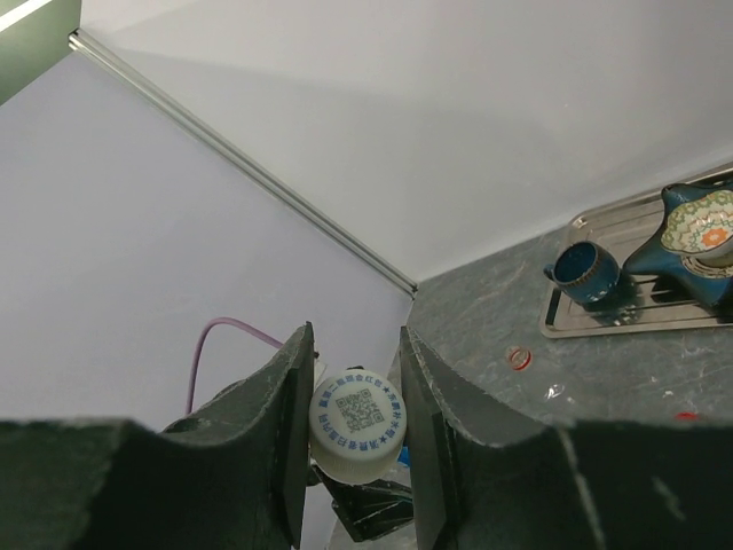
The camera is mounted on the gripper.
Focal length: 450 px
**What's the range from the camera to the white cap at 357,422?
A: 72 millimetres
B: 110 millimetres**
B

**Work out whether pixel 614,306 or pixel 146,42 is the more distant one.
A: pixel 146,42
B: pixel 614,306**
A

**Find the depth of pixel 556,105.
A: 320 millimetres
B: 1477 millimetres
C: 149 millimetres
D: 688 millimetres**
D

